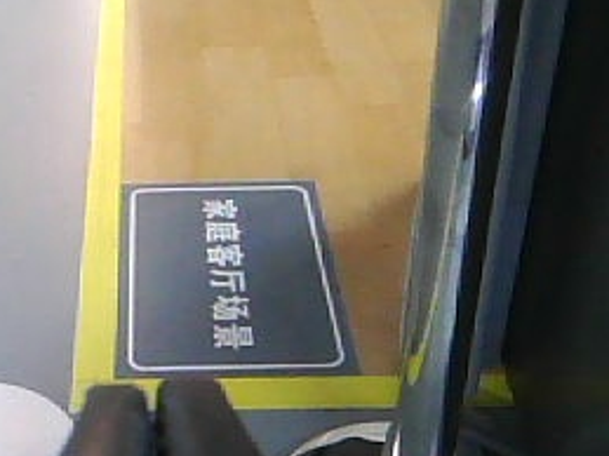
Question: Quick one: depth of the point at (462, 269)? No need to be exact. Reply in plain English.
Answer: Maybe 1.0 m.

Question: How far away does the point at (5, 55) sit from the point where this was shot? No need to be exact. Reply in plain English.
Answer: Looks like 2.1 m.

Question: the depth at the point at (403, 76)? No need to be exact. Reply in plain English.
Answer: I'd say 2.1 m.

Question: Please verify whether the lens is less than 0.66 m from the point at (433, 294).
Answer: no

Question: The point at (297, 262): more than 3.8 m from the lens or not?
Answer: no

